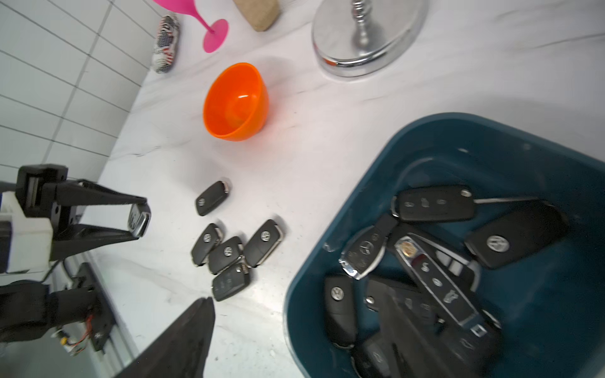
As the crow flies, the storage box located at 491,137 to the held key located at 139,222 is 37 cm.
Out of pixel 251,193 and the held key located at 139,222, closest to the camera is the held key located at 139,222.
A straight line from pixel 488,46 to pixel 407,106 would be 9 cm long.
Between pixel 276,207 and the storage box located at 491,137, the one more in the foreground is the storage box located at 491,137.
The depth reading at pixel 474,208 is 19 cm.
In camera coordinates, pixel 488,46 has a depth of 23 cm.
